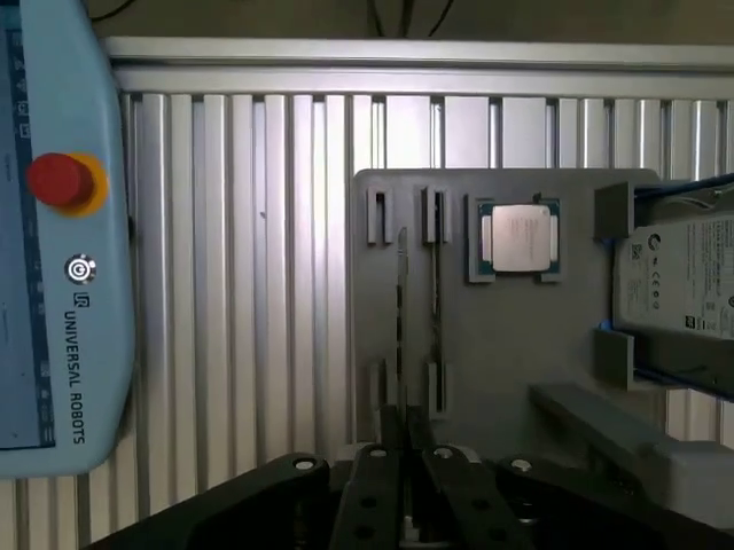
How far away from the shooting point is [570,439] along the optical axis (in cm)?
30.0

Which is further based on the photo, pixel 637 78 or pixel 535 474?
pixel 637 78

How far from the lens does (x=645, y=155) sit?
31.0 cm

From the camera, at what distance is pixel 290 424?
30.3 centimetres

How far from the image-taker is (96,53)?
0.26m

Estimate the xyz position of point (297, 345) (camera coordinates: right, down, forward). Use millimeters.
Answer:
(-46, 44, 302)

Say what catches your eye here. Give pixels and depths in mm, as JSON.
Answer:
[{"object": "red round button", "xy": [57, 182], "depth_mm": 241}, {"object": "ribbed silver aluminium desk", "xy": [254, 288], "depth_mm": 302}, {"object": "ram", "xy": [401, 322], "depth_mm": 295}, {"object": "flat grey plastic holder plate", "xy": [574, 345], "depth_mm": 300}, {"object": "white label", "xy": [682, 276], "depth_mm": 233}, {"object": "square silver processor chip", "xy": [518, 240], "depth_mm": 285}]

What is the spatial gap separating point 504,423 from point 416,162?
184 mm

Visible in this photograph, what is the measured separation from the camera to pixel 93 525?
298mm

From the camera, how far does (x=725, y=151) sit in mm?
314

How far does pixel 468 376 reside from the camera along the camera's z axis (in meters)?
0.30

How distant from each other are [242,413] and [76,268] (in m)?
0.14

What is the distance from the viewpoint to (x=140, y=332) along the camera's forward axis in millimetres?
298

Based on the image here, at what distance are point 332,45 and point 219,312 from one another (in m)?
0.19

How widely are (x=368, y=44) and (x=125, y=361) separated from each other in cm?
25.5

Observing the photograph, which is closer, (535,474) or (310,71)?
(535,474)

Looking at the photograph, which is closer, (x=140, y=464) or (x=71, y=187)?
(x=71, y=187)

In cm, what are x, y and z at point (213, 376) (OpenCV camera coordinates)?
(-10.1, 6.4, 30.0)
